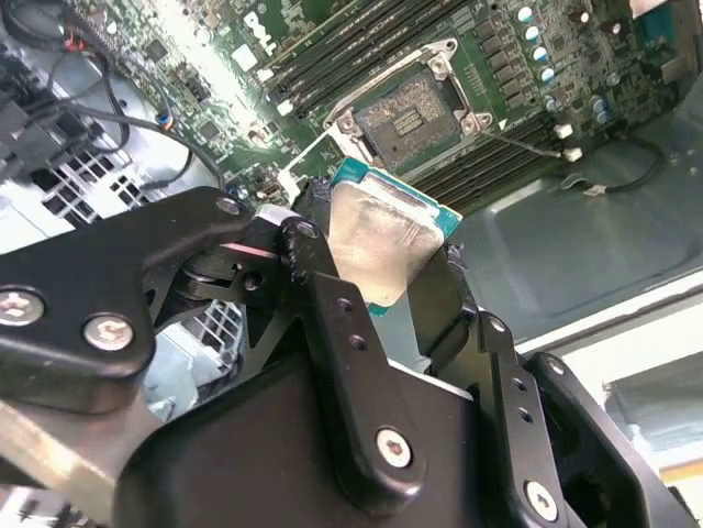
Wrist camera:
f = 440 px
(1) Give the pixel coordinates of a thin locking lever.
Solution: (x=540, y=150)
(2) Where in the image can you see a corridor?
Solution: not in view
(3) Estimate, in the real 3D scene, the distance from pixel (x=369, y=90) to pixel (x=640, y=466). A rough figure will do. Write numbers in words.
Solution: twenty-six centimetres
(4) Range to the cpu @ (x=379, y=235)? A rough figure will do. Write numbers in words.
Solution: fifteen centimetres
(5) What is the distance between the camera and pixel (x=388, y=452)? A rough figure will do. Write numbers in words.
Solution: six centimetres
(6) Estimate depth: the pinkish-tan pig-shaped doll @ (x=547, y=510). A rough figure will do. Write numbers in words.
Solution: no pinkish-tan pig-shaped doll in this image
